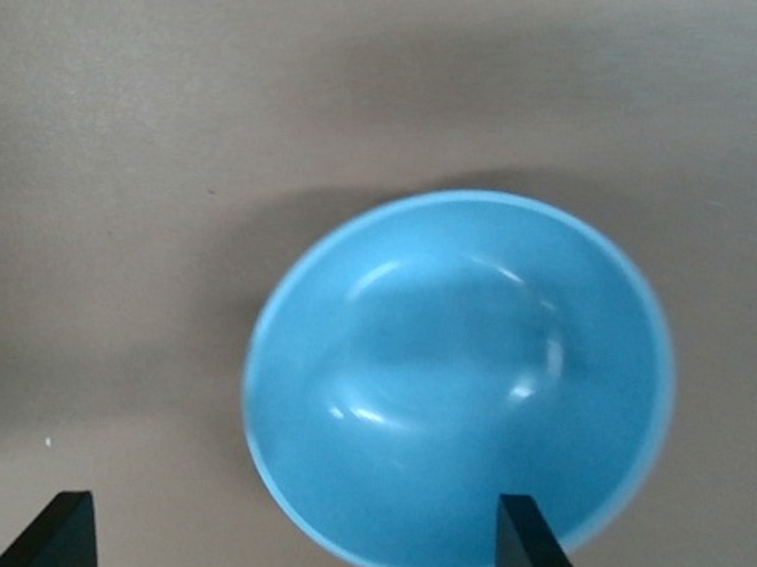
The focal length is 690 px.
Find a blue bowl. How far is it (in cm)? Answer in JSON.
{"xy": [458, 375], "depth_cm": 25.0}
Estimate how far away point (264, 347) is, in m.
0.222
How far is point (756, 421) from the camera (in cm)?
26.9
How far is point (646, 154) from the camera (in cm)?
24.2
